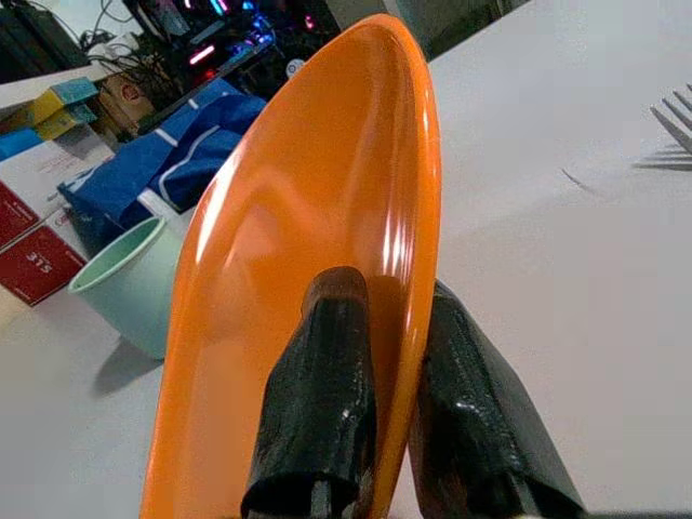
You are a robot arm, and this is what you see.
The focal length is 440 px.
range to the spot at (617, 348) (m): 0.145
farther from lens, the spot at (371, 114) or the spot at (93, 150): spot at (93, 150)
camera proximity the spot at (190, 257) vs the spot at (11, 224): spot at (190, 257)
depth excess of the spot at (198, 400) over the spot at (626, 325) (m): 0.047
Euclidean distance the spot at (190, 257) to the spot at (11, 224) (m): 0.645
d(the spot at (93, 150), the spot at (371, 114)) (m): 0.983
